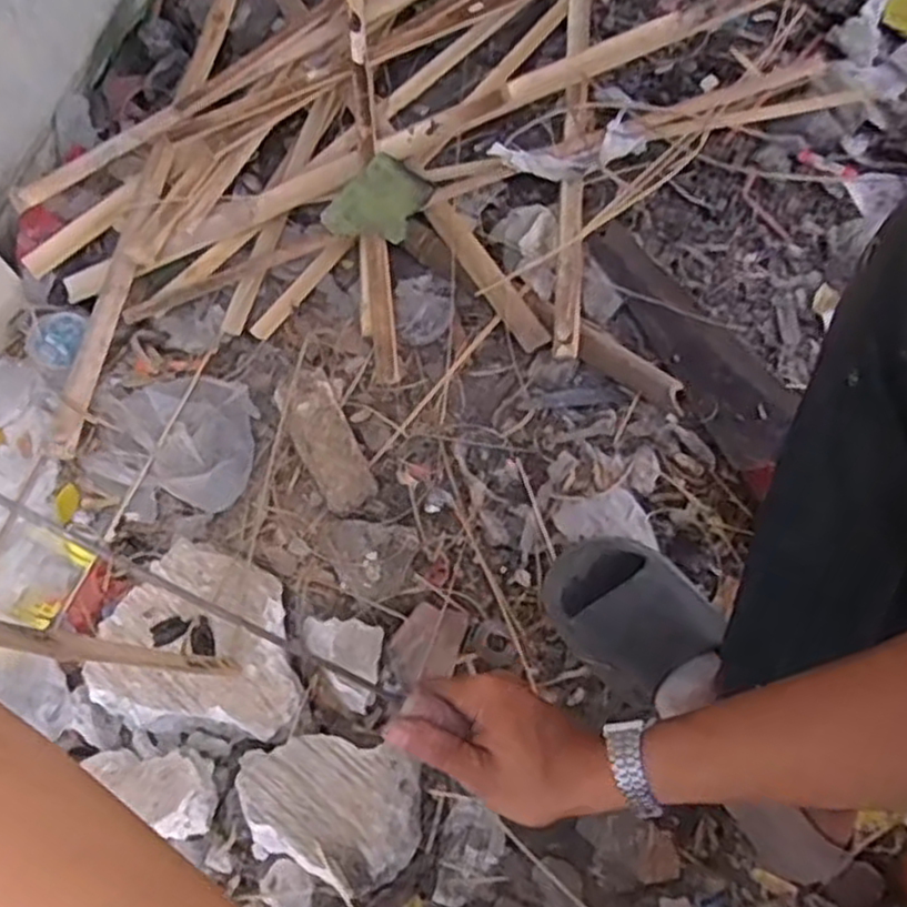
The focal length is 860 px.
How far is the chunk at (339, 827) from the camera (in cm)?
76.5
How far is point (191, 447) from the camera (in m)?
0.955
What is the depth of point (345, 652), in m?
0.820
